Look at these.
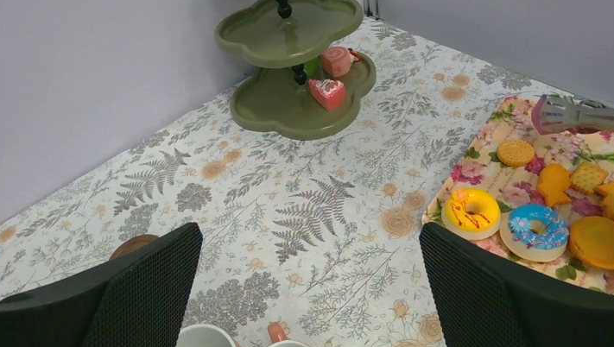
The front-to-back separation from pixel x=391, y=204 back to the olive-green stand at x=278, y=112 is 16.5 cm.
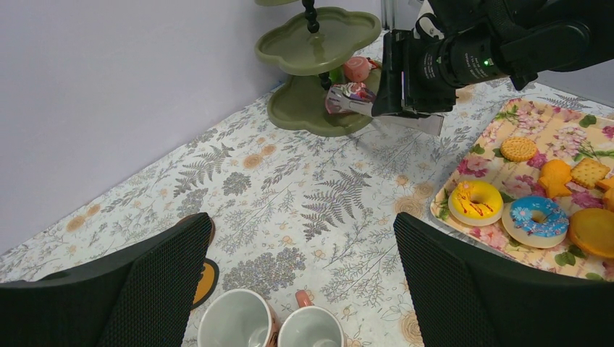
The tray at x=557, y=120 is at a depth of 51.0 cm.
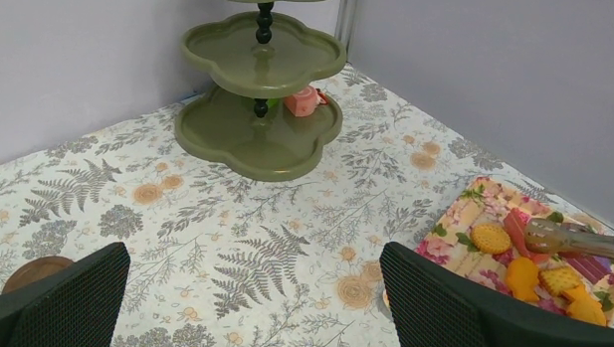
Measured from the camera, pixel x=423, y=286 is 11.6 cm away.
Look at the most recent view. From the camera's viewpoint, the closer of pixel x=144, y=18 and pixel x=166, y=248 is pixel x=166, y=248.
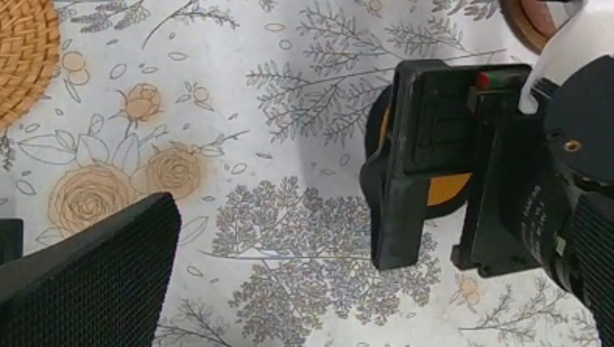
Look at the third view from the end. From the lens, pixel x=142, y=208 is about 61.6 cm away.
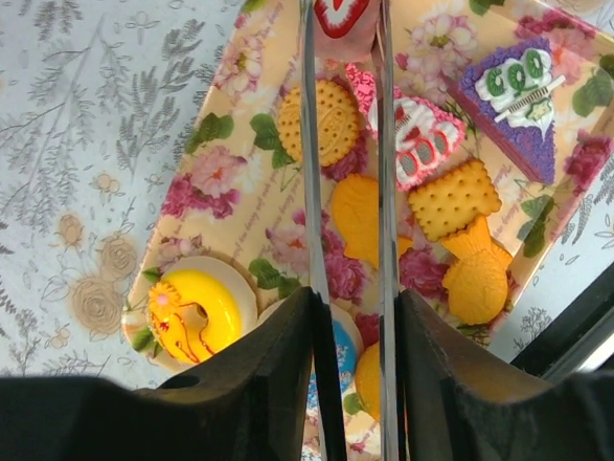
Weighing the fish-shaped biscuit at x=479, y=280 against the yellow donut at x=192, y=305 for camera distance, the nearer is the fish-shaped biscuit.
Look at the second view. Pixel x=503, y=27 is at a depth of 25.6 cm.
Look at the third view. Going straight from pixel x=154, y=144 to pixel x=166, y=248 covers 21.4 cm.
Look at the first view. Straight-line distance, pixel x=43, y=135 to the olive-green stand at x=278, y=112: 38.3 cm.
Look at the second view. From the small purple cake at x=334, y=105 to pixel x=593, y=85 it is 44.6 cm.
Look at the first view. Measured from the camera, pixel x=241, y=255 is 50.0 cm away.
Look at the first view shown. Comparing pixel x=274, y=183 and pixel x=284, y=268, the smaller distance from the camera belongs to pixel x=284, y=268.
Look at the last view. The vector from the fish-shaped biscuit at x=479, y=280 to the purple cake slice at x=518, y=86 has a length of 10.3 cm.
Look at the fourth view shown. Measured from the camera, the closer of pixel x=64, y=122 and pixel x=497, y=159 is pixel x=497, y=159.
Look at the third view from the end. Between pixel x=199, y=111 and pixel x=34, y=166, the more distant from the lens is pixel x=199, y=111.
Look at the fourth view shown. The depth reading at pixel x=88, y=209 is 34.3 cm.
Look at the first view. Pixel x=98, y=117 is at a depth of 64.5 cm.
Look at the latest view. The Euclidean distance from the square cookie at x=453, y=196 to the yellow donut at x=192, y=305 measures 16.8 cm.
